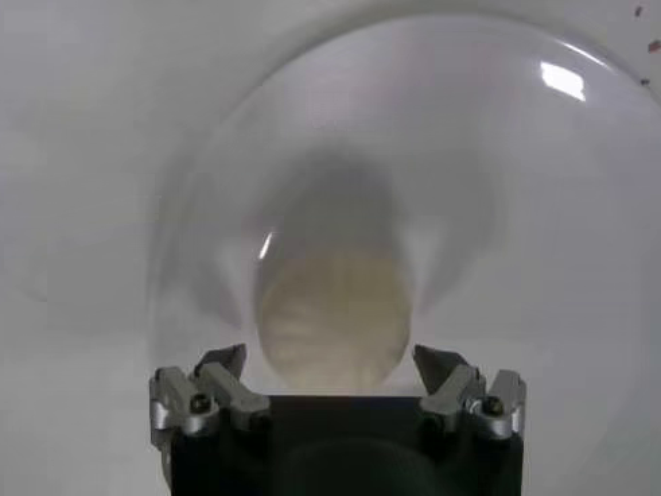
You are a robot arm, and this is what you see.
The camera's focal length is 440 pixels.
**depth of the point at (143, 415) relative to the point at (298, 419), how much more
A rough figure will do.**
0.09 metres

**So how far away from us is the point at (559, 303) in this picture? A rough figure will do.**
0.26 metres

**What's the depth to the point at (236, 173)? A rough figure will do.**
0.23 metres

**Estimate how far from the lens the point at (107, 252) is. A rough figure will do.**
0.23 metres

